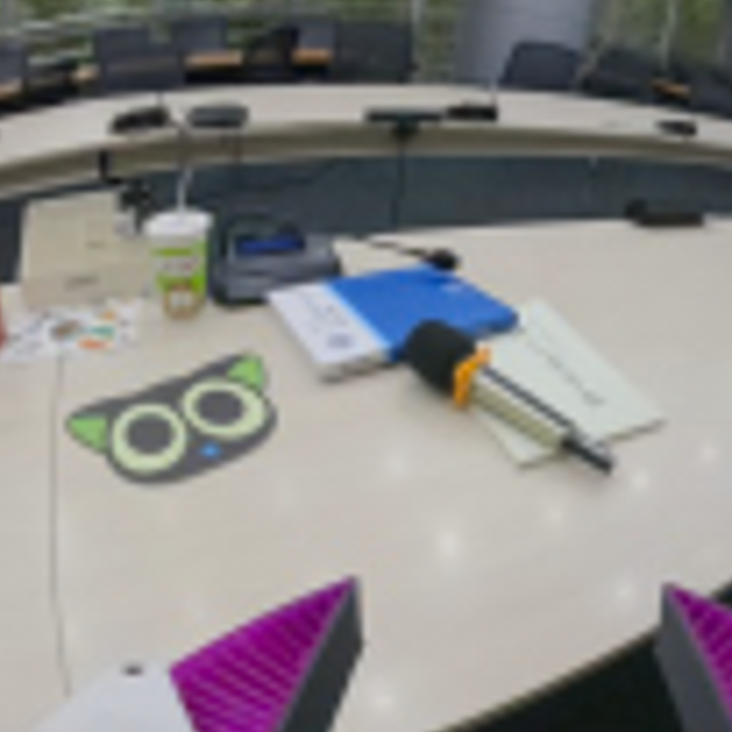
> How far is point (707, 252) from where the picture was taken? Reply in plain English.
Close to 1.214 metres.
> Point (53, 252) or point (387, 60): which one is nearer the camera? Reply in plain English.
The nearer one is point (53, 252).
> Depth of point (479, 593) from the viewer? Reply in plain English.
The depth is 0.486 metres.
> Could you estimate how far point (60, 167) is from the camera? Reply in plain English.
1.700 metres, roughly.
> How far from the camera would you say point (650, 387) is? Reply in plain English.
Somewhere near 0.752 metres.
